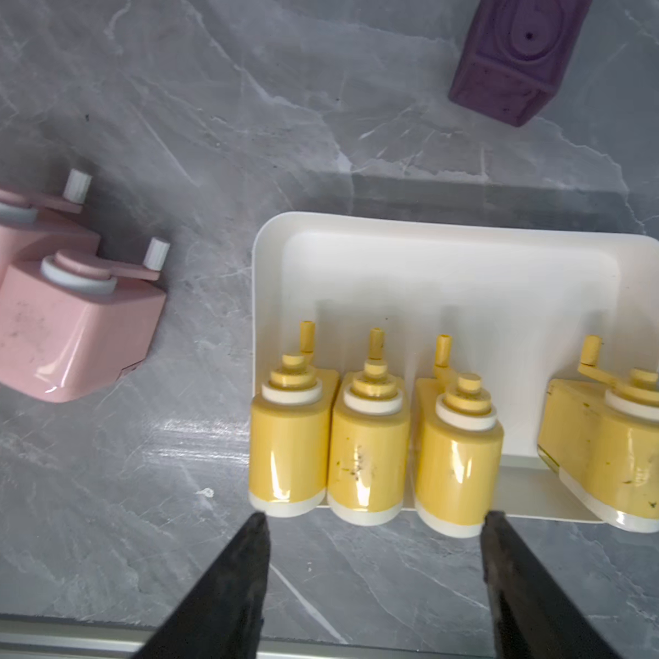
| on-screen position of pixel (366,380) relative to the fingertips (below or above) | Above. |
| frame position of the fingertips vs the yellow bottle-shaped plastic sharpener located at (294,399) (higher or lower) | Lower. |
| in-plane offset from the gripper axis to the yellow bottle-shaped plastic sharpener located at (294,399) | Left by 4.7 centimeters, then down by 4.0 centimeters. |
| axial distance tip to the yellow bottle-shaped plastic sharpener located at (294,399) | 10.3 centimeters. |
